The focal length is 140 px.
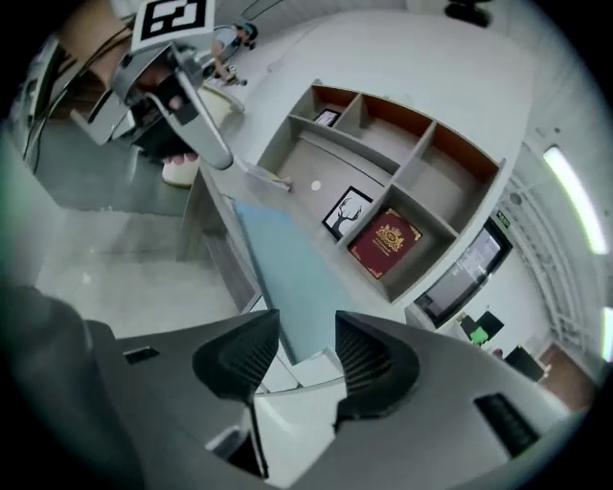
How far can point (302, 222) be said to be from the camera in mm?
454

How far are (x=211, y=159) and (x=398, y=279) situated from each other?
1.961 ft

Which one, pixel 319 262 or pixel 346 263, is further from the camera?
pixel 346 263

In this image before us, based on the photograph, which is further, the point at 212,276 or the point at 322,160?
the point at 212,276

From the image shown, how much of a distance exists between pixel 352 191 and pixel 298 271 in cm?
46.2

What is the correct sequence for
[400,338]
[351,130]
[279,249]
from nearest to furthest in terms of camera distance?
[400,338], [279,249], [351,130]

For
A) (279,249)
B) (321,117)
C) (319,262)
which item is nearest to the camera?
(279,249)

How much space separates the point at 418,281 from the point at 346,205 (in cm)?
37.9

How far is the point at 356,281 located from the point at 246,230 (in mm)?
289

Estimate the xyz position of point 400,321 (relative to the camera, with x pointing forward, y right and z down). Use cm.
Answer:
(33.7, 26.5, 22.1)

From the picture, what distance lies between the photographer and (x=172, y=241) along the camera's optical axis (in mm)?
713

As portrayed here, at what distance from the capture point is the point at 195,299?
0.659m

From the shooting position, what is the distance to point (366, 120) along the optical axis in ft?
1.697

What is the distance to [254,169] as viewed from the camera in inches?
23.19

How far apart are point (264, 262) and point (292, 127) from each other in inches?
31.53

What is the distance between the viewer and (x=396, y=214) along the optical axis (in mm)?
449

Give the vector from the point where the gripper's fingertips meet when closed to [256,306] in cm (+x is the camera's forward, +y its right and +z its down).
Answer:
(19.6, -10.8, 9.2)

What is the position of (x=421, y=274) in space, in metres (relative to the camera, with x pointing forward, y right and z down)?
(0.352, 0.336, 0.092)

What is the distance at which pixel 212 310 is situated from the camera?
67.7cm

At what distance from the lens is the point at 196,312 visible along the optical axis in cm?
61.0

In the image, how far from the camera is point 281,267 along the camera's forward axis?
0.205 meters

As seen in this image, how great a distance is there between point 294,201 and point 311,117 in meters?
0.525

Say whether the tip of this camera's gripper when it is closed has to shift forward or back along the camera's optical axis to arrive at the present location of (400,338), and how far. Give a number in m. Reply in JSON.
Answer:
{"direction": "back", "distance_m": 0.058}

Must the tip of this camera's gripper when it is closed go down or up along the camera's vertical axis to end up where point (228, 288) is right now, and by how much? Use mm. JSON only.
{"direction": "down", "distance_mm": 156}

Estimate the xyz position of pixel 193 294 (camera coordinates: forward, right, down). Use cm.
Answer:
(67.0, -63.8, 29.1)

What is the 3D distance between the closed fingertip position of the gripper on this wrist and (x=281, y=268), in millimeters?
102

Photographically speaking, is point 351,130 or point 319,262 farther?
point 351,130
